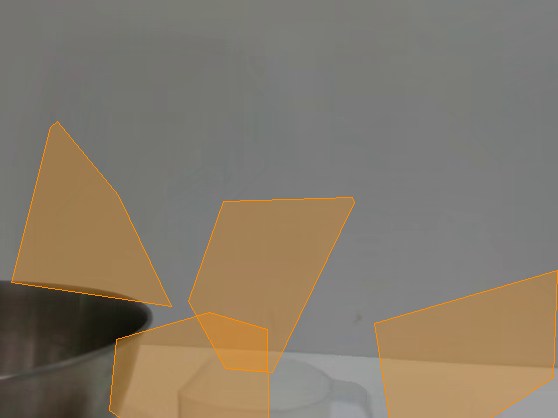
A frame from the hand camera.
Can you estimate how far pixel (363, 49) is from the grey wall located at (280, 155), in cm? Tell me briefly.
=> Estimated: 12.9 cm.
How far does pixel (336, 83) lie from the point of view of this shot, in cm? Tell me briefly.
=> Depth: 50.9 cm.
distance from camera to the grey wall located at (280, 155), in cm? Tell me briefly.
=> The camera is 51.9 cm from the grey wall located at (280, 155).
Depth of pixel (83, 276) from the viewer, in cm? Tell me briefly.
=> The camera is 54.0 cm from pixel (83, 276).
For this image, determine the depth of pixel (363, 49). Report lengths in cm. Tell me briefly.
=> I'd estimate 50.4 cm.
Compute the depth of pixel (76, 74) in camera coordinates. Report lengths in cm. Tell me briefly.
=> About 51.8 cm.
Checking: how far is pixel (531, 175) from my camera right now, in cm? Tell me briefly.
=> Close to 51.2 cm.
